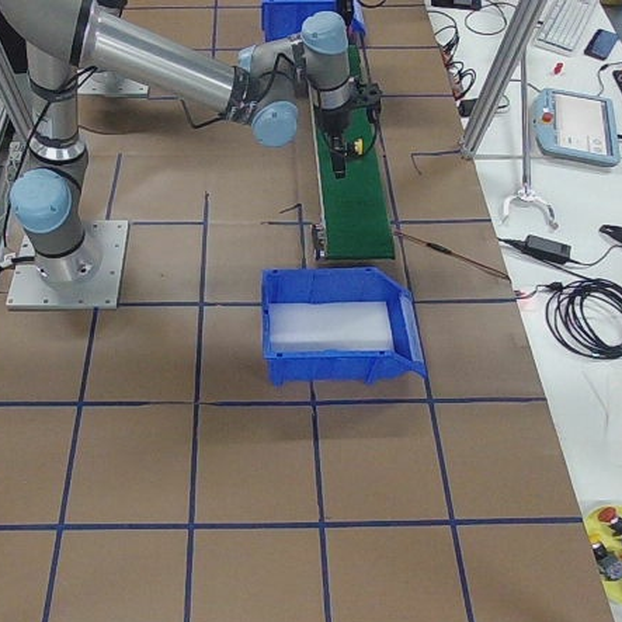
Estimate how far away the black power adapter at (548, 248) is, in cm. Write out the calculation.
Real span ≈ 11.9 cm
Edges: (524, 243), (571, 254)
Apparent span = √((571 - 524)² + (254 - 243)²) = 48 px
Focal length ≈ 520 px
Distance from the camera = focal length · real span / apparent span = 520 · 11.9 / 48 = 128.9 cm
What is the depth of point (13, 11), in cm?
71.8
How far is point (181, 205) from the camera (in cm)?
132.7
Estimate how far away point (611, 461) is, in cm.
106.7
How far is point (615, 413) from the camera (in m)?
1.11
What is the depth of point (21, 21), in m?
0.72
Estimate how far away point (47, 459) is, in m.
1.01
